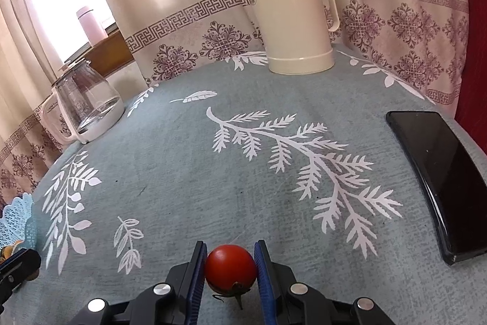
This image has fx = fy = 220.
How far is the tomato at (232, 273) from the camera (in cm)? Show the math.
Real size ≈ 2.7 cm
Edges: (205, 262), (254, 283)
Apparent size = √((254 − 205)² + (283 − 262)²) = 53 px
Distance = focal length × real size ÷ apparent size = 220 × 2.7 ÷ 53 = 11.2 cm
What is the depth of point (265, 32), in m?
0.302
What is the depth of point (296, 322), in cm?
6.2
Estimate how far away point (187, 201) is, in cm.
19.8
